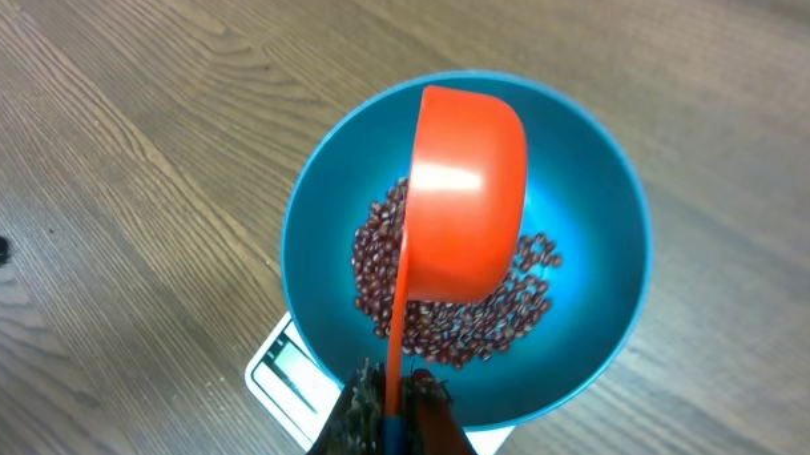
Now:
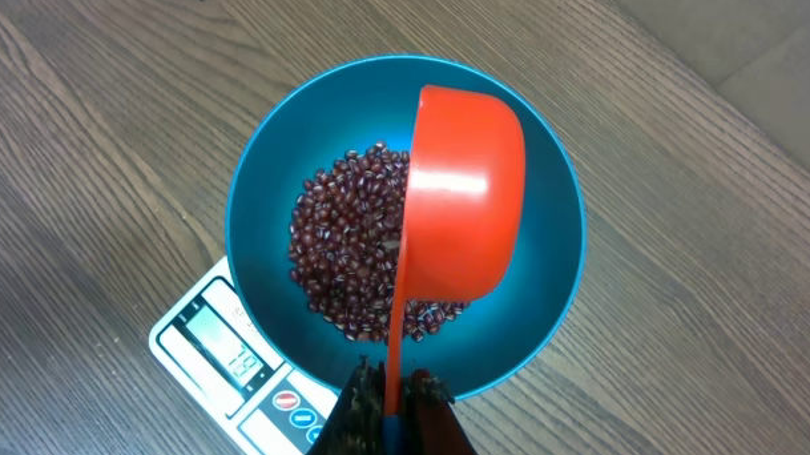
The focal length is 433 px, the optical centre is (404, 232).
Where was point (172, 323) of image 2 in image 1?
[262, 360]
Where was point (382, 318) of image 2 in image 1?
[449, 341]
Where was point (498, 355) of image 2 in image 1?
[569, 371]
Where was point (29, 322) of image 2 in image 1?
[156, 367]
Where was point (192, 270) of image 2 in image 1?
[277, 310]
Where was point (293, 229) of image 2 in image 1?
[354, 261]
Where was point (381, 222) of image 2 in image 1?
hidden
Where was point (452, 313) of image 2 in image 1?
[522, 330]
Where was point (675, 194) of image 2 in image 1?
[791, 166]
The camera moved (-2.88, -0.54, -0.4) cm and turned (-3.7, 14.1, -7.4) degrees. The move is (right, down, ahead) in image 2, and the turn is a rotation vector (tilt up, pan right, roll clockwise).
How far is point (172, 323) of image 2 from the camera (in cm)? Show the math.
Match in image 1: (262, 360)
Lens distortion: small
Without the rotation = (262, 360) rotated by (3.7, -14.1, 7.4) degrees = (119, 316)
Disparity in x = 119 − 172 = -53 px
Pixels from centre = 119 − 404 = -285 px
Depth = (focal length × move right − pixels from centre × move ahead) ÷ disparity = (433 × (-2.88) − (-285) × (-0.4)) ÷ (-53) = (-1247.04 − 114) ÷ (-53) = -1361.04 ÷ (-53) = 25.7 cm
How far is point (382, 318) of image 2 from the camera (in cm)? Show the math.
Match in image 1: (449, 341)
Lens distortion: small
Without the rotation = (449, 341) rotated by (3.7, -14.1, 7.4) degrees = (330, 310)
Disparity in x = 330 − 382 = -52 px
Pixels from centre = 330 − 404 = -74 px
Depth = (focal length × move right − pixels from centre × move ahead) ÷ disparity = (433 × (-2.88) − (-74) × (-0.4)) ÷ (-52) = (-1247.04 − 29.6) ÷ (-52) = -1276.64 ÷ (-52) = 24.6 cm
